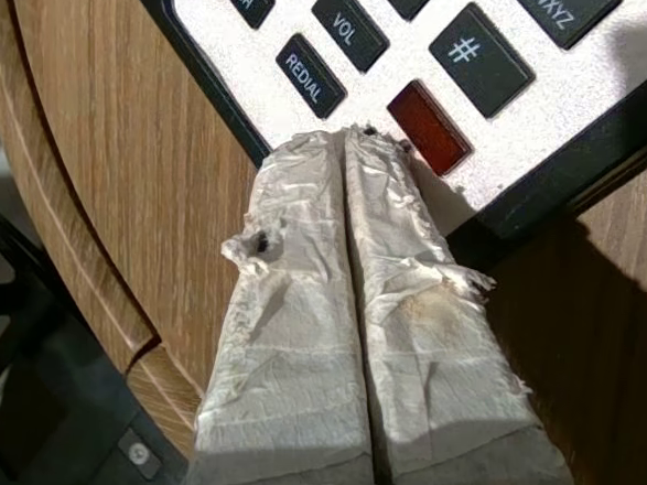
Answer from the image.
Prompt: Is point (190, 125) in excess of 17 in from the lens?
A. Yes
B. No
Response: B. No

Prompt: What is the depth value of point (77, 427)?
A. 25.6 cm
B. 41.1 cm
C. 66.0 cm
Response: B. 41.1 cm

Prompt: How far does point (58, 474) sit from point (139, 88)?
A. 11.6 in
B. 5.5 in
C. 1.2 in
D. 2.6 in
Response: A. 11.6 in

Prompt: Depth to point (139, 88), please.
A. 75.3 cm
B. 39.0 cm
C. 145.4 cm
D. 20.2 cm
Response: D. 20.2 cm

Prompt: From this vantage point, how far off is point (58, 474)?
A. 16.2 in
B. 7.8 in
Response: A. 16.2 in

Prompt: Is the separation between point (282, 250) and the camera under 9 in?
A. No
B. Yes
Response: B. Yes

